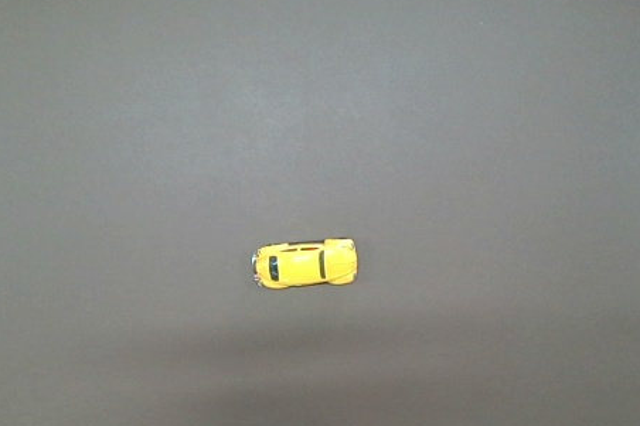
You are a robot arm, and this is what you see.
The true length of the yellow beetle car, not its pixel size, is 10.7 cm.
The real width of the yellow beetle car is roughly 4.4 cm.
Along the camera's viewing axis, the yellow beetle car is 55.9 cm out.
